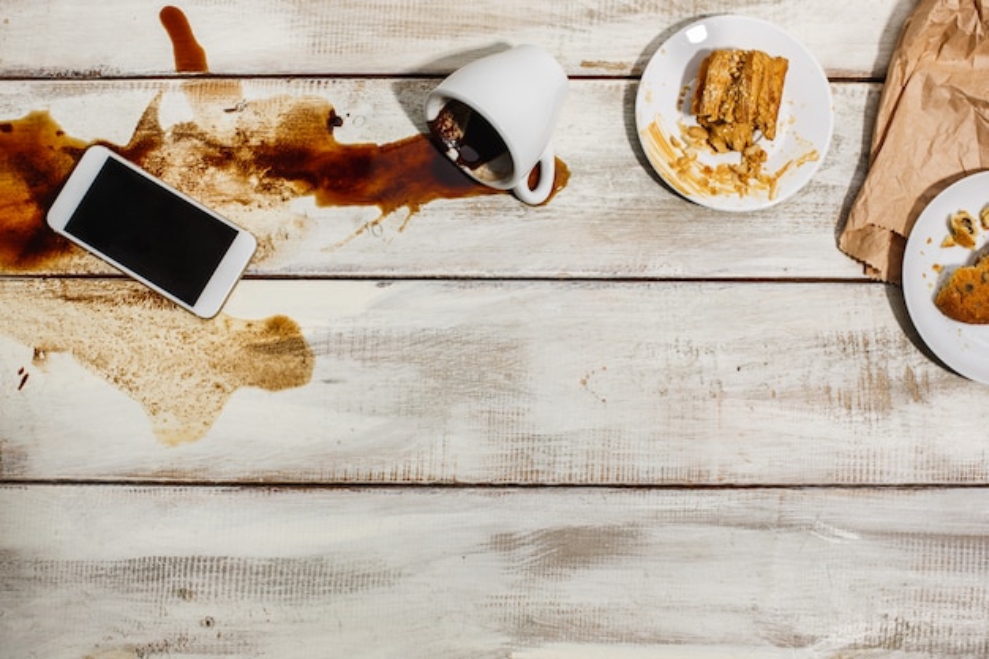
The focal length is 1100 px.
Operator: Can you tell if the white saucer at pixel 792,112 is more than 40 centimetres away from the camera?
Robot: yes
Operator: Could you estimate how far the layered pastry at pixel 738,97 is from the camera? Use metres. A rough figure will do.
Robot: The camera is 0.76 metres from the layered pastry at pixel 738,97.
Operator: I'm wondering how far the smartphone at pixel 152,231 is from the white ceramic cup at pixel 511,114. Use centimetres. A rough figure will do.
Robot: About 28 centimetres, straight-line.
